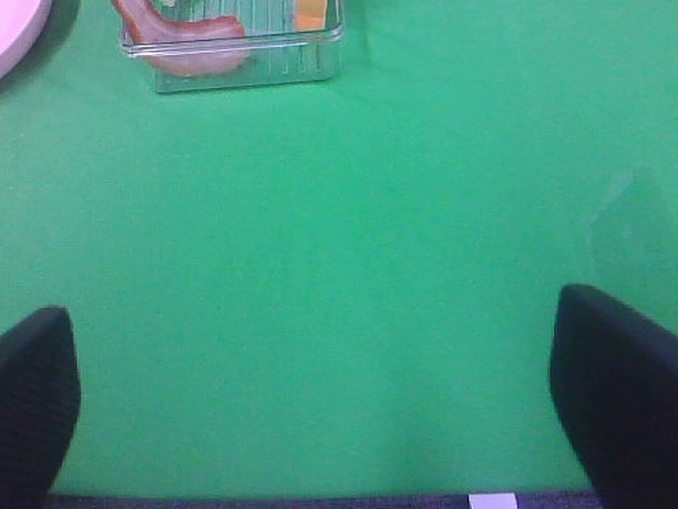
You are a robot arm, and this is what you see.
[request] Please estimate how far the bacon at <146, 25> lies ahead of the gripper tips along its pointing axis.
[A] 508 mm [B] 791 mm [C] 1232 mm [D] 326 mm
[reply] D
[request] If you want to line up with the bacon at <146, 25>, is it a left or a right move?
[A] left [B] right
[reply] A
